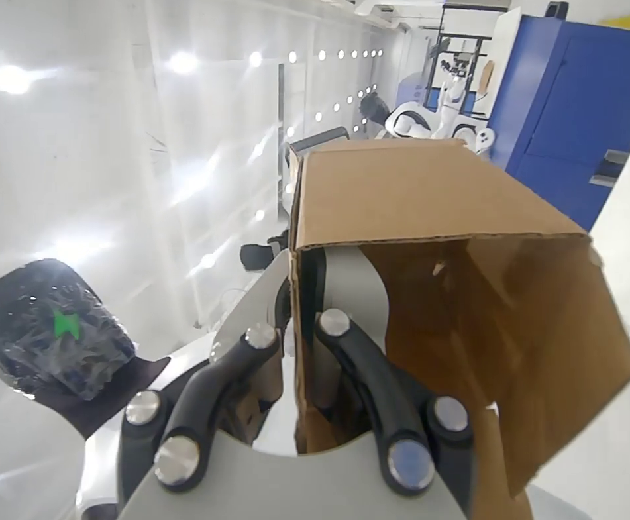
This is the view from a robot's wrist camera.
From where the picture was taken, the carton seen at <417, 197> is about 4.4 inches away.
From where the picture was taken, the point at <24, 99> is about 95.1 inches away.
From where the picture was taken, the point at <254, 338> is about 3.3 inches away.
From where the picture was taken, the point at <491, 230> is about 3.6 inches away.
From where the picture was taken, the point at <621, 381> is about 3.2 inches away.
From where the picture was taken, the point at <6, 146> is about 93.7 inches away.
